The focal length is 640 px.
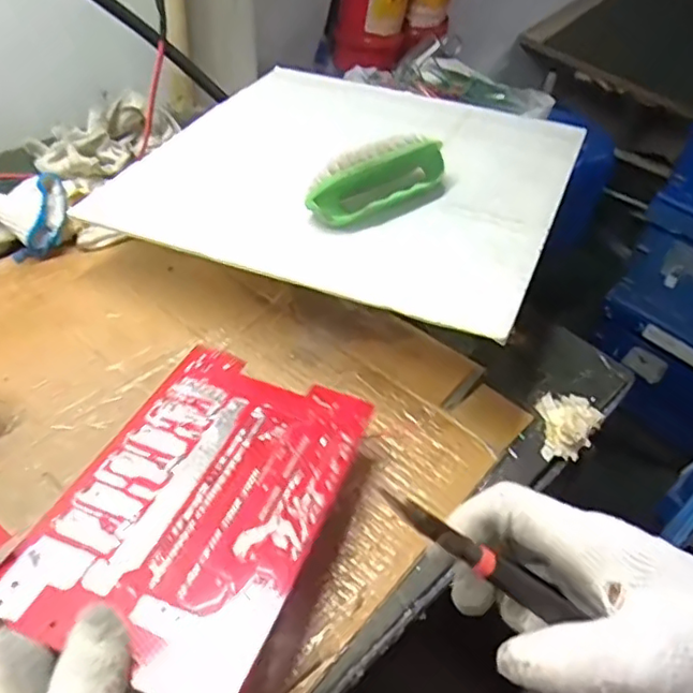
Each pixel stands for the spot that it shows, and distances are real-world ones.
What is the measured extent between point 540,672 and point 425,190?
34.4 centimetres

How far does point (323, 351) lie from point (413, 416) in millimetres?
87

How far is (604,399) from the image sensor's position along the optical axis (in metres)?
0.480

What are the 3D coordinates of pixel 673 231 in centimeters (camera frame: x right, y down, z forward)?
(60.7, -21.4, 119.1)

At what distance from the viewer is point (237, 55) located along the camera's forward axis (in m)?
0.886

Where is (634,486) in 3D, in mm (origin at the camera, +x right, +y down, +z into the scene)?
(613, 298, 1366)

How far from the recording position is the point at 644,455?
4.492 feet

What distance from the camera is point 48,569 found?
0.302 metres

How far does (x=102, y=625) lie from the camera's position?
0.886 feet

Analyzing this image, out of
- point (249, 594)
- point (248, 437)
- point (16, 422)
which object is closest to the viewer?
point (249, 594)

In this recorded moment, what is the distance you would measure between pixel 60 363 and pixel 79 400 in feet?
0.129

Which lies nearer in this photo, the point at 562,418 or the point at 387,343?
the point at 562,418

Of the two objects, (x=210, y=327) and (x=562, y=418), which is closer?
(x=562, y=418)

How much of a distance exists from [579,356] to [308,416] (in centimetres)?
24.2

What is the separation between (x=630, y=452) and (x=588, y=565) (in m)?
1.228

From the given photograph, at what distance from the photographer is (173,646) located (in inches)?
11.15

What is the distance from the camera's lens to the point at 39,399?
431 mm

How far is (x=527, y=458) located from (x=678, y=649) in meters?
0.208

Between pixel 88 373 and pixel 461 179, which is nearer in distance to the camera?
pixel 88 373

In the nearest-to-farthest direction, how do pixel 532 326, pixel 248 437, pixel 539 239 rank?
pixel 248 437, pixel 539 239, pixel 532 326

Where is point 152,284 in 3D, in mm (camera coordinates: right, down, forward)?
(-158, -50, 523)

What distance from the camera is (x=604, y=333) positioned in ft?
4.770

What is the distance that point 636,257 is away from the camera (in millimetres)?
1291
